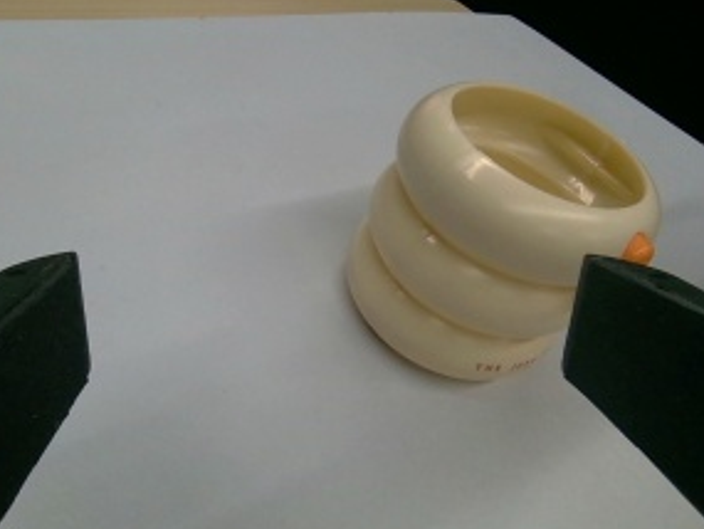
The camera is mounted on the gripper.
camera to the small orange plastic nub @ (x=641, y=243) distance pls 0.193 meters
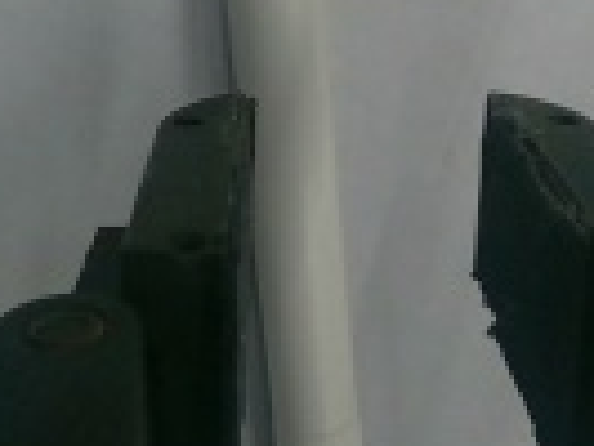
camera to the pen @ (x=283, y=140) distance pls 0.132 meters
